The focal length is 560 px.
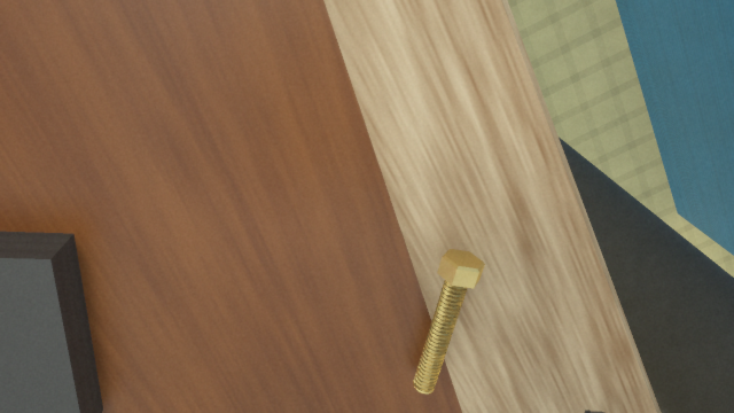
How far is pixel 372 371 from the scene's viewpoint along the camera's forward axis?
20.0 cm

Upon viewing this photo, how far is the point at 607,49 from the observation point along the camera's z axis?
3.006ft

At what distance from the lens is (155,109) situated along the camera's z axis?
0.513ft

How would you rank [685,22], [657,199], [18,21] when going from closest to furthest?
[18,21] < [685,22] < [657,199]

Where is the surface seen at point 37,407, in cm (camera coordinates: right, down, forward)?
(-10.5, 6.4, 17.8)

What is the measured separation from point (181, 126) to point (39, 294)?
0.209 ft

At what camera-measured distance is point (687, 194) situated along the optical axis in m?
0.969

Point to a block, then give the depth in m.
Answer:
[45,327], 0.165 m

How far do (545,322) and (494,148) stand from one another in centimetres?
7.0

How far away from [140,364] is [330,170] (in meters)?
0.097

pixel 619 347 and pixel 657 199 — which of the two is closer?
pixel 619 347

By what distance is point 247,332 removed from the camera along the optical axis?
0.623 ft

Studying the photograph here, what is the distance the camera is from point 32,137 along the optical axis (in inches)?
6.20

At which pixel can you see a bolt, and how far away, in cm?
[457,281], 17.2 cm

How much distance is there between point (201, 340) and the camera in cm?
19.0

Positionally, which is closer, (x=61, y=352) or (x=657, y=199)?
(x=61, y=352)

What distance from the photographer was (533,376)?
8.17 inches

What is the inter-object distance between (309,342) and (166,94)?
94 millimetres

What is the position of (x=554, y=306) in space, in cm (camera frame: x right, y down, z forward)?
(6.6, 3.5, 19.5)
